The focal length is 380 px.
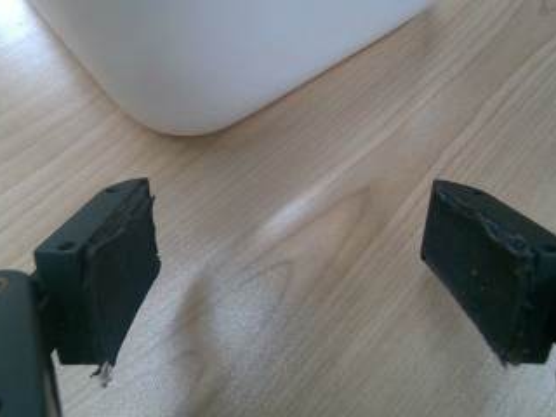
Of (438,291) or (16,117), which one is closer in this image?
(438,291)

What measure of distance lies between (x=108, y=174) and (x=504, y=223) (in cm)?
13.2

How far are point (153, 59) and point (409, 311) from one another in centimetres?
11.0

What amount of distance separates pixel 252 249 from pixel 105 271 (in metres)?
0.063

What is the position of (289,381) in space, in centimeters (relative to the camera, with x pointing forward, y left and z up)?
(11.1, -0.3, -5.1)

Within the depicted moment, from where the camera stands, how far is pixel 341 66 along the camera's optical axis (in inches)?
6.73

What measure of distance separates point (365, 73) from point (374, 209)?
68mm

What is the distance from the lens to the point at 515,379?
111 millimetres

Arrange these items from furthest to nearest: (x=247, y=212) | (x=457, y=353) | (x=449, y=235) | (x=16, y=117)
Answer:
(x=16, y=117), (x=247, y=212), (x=457, y=353), (x=449, y=235)

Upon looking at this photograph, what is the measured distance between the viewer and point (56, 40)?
0.181 metres

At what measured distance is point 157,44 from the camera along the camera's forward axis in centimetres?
10.5

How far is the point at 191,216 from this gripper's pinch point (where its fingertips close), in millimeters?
44

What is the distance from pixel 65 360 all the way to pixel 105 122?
0.112 meters

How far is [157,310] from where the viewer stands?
12.1 centimetres

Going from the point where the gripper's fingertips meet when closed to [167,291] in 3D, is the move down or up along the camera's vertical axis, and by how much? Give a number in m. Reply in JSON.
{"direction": "down", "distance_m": 0.032}

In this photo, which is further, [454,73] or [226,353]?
[454,73]

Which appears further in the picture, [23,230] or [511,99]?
[511,99]

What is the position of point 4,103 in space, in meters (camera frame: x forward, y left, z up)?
(0.162, 0.121, 0.047)

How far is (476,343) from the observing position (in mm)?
116

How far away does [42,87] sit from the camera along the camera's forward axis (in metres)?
0.166

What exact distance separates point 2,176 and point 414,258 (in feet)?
0.520

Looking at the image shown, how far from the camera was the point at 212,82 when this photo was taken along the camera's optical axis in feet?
0.401

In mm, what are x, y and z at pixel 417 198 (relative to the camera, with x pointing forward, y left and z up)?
(139, -51, 3)

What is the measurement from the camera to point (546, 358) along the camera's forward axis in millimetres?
77

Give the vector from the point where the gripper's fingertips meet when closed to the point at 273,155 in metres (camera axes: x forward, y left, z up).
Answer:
(0.041, 0.003, 0.016)

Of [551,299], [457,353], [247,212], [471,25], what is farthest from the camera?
[471,25]

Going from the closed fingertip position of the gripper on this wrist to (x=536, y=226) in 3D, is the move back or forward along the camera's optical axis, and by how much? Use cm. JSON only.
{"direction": "back", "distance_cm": 3.0}
